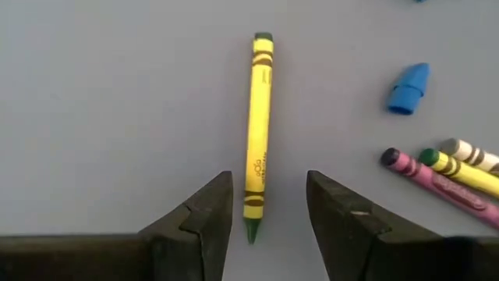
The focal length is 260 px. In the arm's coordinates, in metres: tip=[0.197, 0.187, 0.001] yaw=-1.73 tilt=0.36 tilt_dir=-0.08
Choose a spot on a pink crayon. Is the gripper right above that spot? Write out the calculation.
Pink crayon: at (433, 179)
Going straight down, the gripper lands at: (272, 179)
Offset right in the picture ≈ 0.070 m
Offset up in the picture ≈ 0.001 m
Picture right, in the arm's axes = (cos(yaw), sin(yaw)) = (cos(-1.73), sin(-1.73)) = (-0.159, -0.987)
Picture up, in the arm's axes = (-sin(yaw), cos(yaw)) = (0.987, -0.159)
Move = offset right × picture right + offset up × picture up = 0.070 × (-0.159, -0.987) + 0.001 × (0.987, -0.159) = (-0.010, -0.069) m
New position = tip + move = (0.197, 0.187) + (-0.010, -0.069) = (0.187, 0.118) m
Length of the move = √((-0.010)² + (-0.069)²) = 0.070 m
Lined up (within 0.02 m)? 0.070 ≥ 0.02, so no
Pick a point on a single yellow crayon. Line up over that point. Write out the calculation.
Single yellow crayon: at (259, 129)
Going straight down, the gripper lands at: (272, 179)
Offset right in the picture ≈ -0.007 m
Offset up in the picture ≈ 0.023 m
Picture right, in the arm's axes = (cos(yaw), sin(yaw)) = (cos(-1.73), sin(-1.73)) = (-0.159, -0.987)
Picture up, in the arm's axes = (-sin(yaw), cos(yaw)) = (0.987, -0.159)
Move = offset right × picture right + offset up × picture up = -0.007 × (-0.159, -0.987) + 0.023 × (0.987, -0.159) = (0.024, 0.003) m
New position = tip + move = (0.197, 0.187) + (0.024, 0.003) = (0.221, 0.190) m
Length of the move = √(0.024² + 0.003²) = 0.024 m
Lined up to begin with (within 0.02 m)? 0.024 ≥ 0.02, so no
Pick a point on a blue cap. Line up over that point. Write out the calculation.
Blue cap: at (409, 87)
Going straight down, the gripper lands at: (272, 179)
Offset right in the picture ≈ 0.059 m
Offset up in the picture ≈ 0.041 m
Picture right, in the arm's axes = (cos(yaw), sin(yaw)) = (cos(-1.73), sin(-1.73)) = (-0.159, -0.987)
Picture up, in the arm's axes = (-sin(yaw), cos(yaw)) = (0.987, -0.159)
Move = offset right × picture right + offset up × picture up = 0.059 × (-0.159, -0.987) + 0.041 × (0.987, -0.159) = (0.031, -0.065) m
New position = tip + move = (0.197, 0.187) + (0.031, -0.065) = (0.228, 0.122) m
Length of the move = √(0.031² + (-0.065)²) = 0.072 m
Lined up to begin with (within 0.02 m)? 0.072 ≥ 0.02, so no
